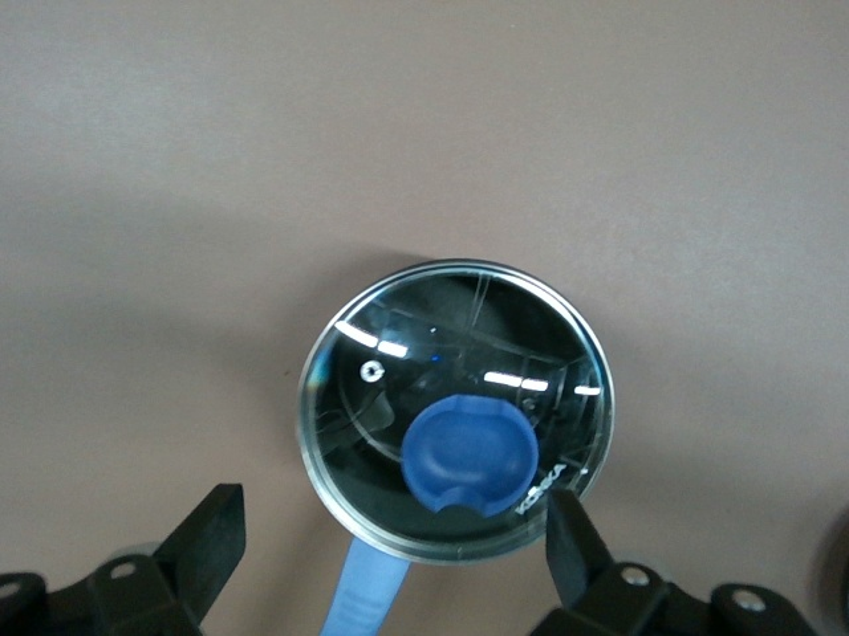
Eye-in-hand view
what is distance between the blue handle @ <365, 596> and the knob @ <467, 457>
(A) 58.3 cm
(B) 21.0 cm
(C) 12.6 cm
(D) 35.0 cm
(C) 12.6 cm
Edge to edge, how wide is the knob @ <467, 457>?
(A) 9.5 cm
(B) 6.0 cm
(B) 6.0 cm
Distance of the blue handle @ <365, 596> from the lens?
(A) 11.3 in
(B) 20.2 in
(A) 11.3 in
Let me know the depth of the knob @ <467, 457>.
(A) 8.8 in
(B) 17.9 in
(A) 8.8 in
